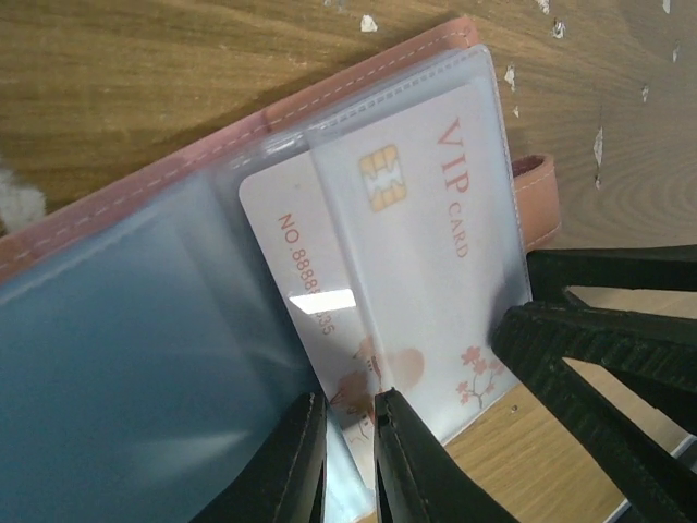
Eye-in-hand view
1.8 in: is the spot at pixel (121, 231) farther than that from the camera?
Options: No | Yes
Yes
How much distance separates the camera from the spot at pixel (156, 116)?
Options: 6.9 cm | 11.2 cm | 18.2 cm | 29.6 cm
6.9 cm
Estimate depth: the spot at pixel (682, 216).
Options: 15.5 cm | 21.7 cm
21.7 cm
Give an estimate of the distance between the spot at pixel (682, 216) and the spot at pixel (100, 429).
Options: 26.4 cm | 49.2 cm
26.4 cm
